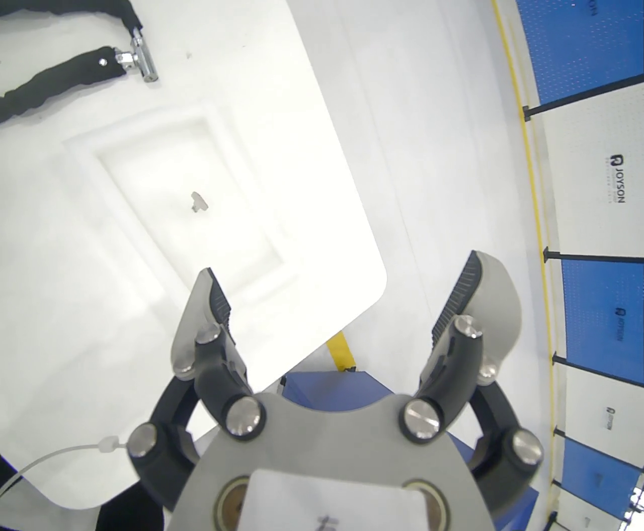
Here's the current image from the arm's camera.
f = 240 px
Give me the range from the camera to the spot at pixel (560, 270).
2.48 m.
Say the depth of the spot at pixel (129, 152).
0.28 m.
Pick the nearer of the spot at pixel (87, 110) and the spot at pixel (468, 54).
The spot at pixel (87, 110).
